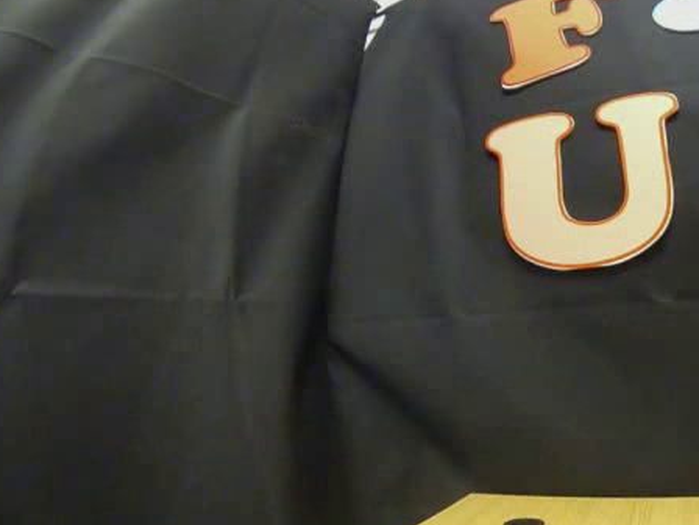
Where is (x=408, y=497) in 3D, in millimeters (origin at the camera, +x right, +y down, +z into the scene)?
(84, 483, 823)

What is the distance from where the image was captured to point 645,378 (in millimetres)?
603

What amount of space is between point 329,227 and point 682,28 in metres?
0.783

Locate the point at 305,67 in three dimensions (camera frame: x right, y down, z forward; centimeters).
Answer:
(-13.8, -48.1, 103.1)

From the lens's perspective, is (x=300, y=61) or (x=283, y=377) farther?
(x=300, y=61)

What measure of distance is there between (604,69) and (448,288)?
54.1 cm

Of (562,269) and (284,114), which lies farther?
(284,114)

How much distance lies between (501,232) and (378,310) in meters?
0.272

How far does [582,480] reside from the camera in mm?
637

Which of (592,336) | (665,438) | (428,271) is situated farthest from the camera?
(428,271)

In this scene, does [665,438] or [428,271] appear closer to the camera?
[665,438]

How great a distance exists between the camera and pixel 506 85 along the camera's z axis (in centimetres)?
90.8

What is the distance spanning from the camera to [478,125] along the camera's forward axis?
36.50 inches

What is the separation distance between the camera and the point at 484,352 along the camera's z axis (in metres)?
0.787

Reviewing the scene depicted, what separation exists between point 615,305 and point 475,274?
0.836 feet

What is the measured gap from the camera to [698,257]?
0.587m

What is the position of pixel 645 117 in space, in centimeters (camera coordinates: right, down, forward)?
(44.5, -30.0, 69.6)

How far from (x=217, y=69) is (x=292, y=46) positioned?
0.761 feet

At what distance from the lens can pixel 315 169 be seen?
38.49 inches

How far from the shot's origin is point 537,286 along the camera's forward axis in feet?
2.476

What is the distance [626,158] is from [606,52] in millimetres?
278

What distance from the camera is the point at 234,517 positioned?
24.37 inches

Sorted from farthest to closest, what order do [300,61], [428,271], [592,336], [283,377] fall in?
1. [300,61]
2. [428,271]
3. [283,377]
4. [592,336]
